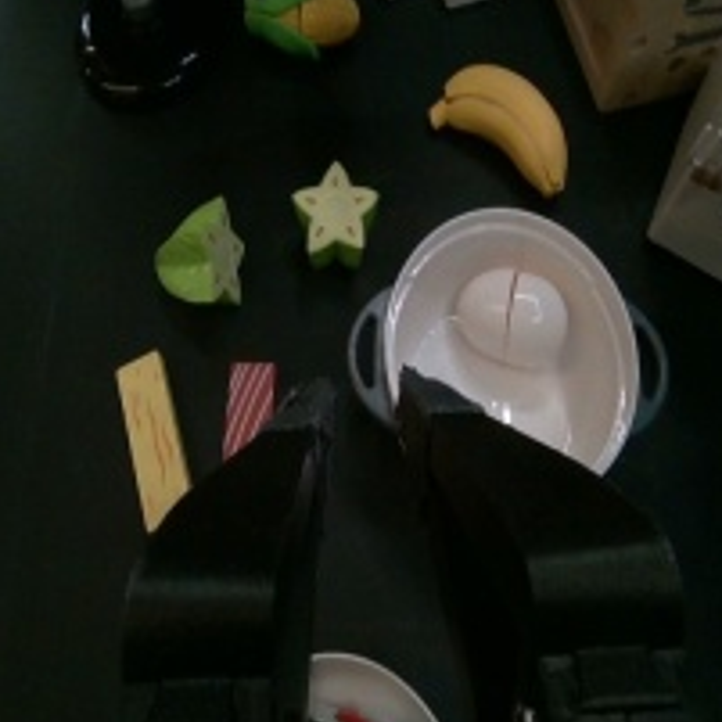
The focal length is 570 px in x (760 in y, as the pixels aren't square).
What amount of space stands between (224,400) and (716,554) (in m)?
0.25

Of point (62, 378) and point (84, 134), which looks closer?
point (62, 378)

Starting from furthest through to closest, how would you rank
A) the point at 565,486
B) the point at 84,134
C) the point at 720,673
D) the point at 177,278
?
the point at 84,134
the point at 177,278
the point at 720,673
the point at 565,486

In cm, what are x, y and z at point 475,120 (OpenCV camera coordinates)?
(7.1, -11.1, 34.6)

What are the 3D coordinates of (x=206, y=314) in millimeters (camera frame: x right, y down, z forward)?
(-90, -20, 325)

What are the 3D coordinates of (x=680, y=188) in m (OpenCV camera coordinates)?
(0.166, -0.067, 0.296)

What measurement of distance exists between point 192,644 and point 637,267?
12.65 inches

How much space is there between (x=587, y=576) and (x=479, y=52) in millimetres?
364

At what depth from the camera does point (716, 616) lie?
0.27m

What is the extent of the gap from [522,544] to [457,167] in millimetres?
302

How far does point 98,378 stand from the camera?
31.3cm

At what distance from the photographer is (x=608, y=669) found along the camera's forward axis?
7.3 cm

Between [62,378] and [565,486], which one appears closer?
[565,486]

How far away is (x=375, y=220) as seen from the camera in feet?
1.12

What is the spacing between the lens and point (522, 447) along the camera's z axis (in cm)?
10.1

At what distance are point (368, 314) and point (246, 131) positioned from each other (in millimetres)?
151

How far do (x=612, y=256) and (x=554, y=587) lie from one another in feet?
0.96

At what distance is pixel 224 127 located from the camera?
371 mm

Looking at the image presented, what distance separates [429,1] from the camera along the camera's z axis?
402 millimetres

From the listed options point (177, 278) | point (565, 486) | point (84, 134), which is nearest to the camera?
point (565, 486)

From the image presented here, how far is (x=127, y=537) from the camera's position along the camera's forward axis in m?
0.28

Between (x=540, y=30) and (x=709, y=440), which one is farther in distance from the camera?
(x=540, y=30)

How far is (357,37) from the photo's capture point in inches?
15.47
